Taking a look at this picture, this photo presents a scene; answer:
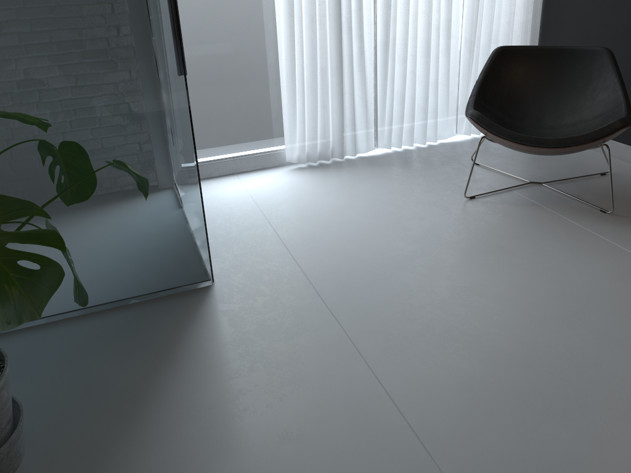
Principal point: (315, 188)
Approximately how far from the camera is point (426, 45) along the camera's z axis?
134 inches

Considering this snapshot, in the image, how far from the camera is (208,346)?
1826 millimetres

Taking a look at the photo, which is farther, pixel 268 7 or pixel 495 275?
pixel 268 7

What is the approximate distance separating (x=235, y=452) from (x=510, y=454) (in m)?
0.70

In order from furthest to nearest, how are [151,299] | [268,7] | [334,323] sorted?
[268,7] > [151,299] > [334,323]

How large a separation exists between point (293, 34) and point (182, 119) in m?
1.34

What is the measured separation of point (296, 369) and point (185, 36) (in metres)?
2.04

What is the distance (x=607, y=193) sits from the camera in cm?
281

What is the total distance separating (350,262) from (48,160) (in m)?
1.21

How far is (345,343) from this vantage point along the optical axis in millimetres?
1804

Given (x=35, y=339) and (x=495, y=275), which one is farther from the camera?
(x=495, y=275)

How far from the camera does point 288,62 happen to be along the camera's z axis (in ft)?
10.3

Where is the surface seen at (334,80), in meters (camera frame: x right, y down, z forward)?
(0.12, -0.65, 3.30)

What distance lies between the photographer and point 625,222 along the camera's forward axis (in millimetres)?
2506

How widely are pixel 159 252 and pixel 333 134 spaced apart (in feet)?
5.42

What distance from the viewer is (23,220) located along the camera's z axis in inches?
72.7

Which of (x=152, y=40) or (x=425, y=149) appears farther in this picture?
(x=425, y=149)

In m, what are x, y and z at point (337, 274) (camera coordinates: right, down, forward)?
(0.09, 0.35, 2.20)

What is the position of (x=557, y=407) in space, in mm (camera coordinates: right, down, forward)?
(673, 609, 1510)

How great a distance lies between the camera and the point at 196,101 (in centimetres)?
316

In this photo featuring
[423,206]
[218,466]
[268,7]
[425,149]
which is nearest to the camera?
[218,466]

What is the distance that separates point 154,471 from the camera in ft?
4.52

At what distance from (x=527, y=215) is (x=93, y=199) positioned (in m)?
1.94
